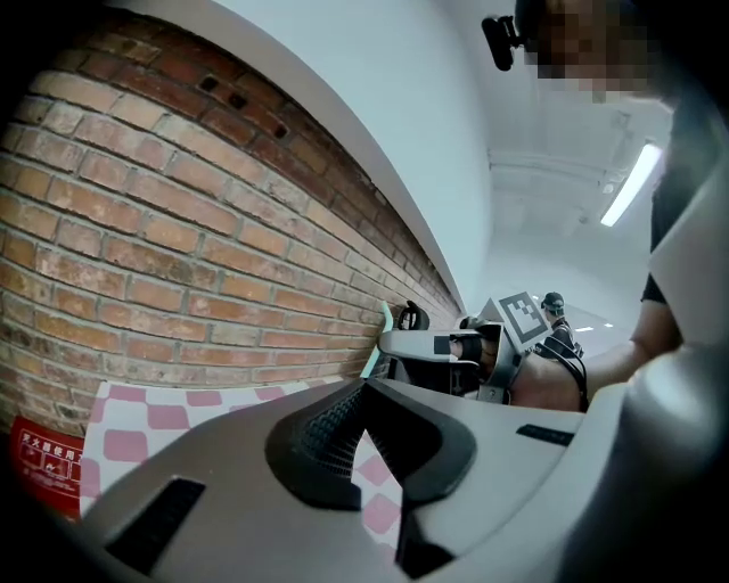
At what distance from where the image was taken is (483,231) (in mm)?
1625

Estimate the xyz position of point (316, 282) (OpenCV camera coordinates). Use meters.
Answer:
(-0.137, -0.026, 0.476)

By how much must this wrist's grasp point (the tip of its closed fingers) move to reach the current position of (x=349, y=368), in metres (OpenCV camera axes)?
(-0.076, 0.283, 0.606)

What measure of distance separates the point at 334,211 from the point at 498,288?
2.954 meters

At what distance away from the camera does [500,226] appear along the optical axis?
244.9cm

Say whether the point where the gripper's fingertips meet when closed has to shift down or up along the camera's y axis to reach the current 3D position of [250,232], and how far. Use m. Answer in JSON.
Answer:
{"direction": "up", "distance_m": 0.178}

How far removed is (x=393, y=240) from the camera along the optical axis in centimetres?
68.7

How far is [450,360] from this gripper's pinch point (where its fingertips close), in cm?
8.5

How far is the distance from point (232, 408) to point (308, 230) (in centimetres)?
47.1

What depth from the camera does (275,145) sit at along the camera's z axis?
279 mm

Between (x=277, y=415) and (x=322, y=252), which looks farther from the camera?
(x=322, y=252)

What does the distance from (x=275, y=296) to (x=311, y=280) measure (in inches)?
4.27

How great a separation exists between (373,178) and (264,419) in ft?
1.784

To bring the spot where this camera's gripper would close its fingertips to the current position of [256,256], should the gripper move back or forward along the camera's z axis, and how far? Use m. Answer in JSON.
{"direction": "forward", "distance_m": 0.228}

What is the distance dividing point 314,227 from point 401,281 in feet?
1.745

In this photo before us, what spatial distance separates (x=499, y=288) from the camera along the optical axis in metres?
2.359

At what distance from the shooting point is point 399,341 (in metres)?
0.174

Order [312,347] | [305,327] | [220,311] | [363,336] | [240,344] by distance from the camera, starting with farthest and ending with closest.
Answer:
[363,336]
[312,347]
[305,327]
[240,344]
[220,311]

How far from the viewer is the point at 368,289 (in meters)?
0.662

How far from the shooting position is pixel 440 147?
1.646 ft

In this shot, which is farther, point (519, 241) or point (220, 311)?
point (519, 241)

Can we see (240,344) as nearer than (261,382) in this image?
Yes

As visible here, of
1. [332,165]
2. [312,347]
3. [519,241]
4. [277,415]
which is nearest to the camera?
[277,415]

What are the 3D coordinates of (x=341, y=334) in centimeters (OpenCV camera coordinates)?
(-8.6, 15.5, 61.7)

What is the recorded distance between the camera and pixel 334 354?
0.618 metres

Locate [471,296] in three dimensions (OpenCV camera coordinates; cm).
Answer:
(144.1, 6.3, 211.2)

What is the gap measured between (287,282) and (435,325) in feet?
5.032
